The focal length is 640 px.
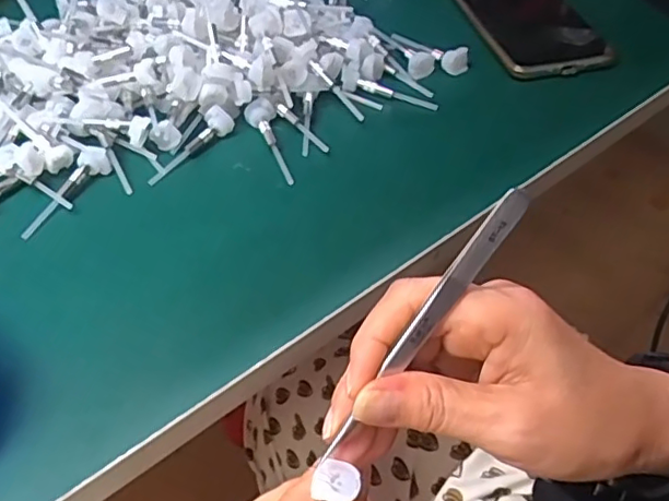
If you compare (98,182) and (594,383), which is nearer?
(594,383)

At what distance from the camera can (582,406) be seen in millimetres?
234

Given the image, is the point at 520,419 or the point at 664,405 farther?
the point at 664,405

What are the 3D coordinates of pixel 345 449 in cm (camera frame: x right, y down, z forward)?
(0.5, 8.1, 25.8)

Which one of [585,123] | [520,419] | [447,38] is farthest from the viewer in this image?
[447,38]

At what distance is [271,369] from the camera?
294mm

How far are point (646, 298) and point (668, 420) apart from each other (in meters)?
1.110

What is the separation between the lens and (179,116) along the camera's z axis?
1.302 feet

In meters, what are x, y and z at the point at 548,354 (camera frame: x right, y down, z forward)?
(0.078, 0.038, 0.234)

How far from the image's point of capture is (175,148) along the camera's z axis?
0.397m

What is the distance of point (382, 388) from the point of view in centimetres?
23.7

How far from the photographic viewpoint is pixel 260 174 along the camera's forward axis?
1.256 ft

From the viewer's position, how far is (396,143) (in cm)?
40.3

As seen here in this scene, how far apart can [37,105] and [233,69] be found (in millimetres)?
134

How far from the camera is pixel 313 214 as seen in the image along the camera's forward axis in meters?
0.365

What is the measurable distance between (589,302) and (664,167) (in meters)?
0.312

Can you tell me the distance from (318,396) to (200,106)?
28.6 cm

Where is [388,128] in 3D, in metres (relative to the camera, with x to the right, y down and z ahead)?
(0.035, -0.079, 0.414)

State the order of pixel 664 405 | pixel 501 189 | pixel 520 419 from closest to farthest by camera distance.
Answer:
pixel 520 419 < pixel 664 405 < pixel 501 189

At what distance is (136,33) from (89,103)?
65mm

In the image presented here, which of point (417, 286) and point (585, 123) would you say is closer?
point (417, 286)

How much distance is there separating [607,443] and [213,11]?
337 mm

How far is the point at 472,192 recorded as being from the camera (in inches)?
14.51
